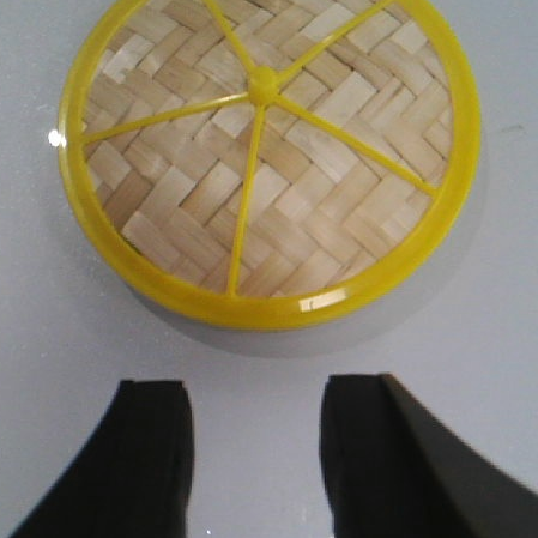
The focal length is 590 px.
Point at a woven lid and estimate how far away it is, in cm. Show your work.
Position in the image: (270, 150)
Edge pixels: (61, 158), (475, 158)
Size in the image = 475 - 61 = 414 px
Actual size ≈ 21.3 cm
Distance from the camera = focal length * actual size / size in the image = 590 * 21.3 / 414 = 30.4 cm
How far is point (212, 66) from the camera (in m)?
0.301
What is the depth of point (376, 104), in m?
0.297
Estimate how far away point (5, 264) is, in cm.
31.7
